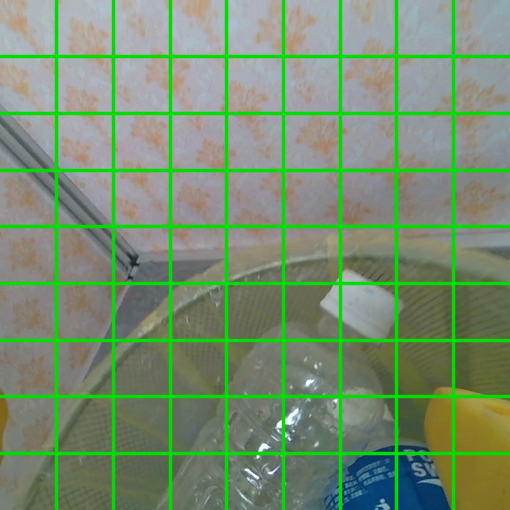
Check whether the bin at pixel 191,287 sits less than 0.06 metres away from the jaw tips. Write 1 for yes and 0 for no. 0
